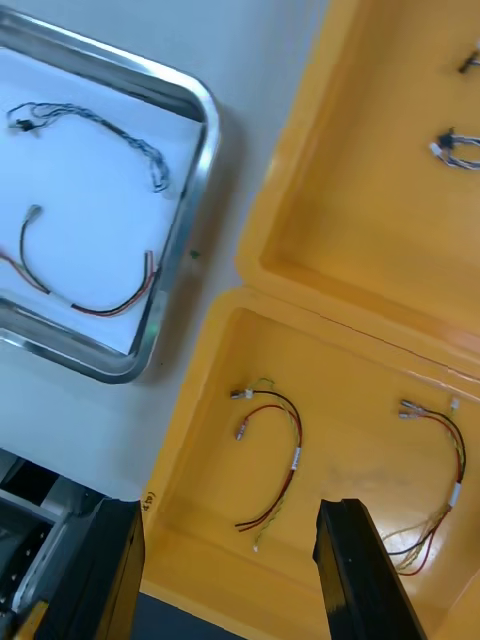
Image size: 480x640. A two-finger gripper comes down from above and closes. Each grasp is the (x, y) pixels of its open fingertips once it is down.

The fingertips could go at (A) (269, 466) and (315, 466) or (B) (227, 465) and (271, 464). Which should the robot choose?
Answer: A

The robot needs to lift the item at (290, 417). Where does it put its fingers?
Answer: [[275, 456], [315, 455]]

